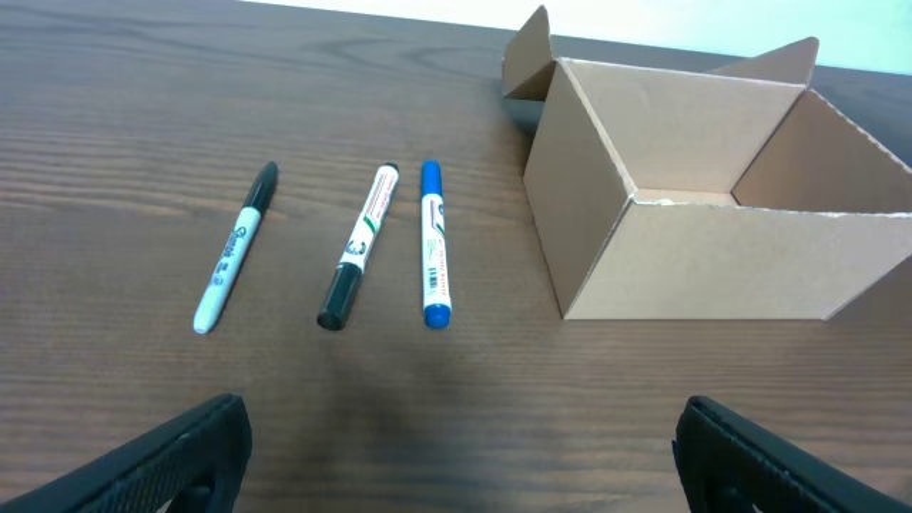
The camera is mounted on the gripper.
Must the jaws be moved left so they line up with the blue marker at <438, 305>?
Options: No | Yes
Yes
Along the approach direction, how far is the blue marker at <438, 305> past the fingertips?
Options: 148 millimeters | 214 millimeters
148 millimeters
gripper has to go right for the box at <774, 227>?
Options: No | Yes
Yes
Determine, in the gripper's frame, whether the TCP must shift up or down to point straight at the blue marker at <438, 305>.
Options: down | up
down
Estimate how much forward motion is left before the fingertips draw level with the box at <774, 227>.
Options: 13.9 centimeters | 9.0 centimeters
13.9 centimeters
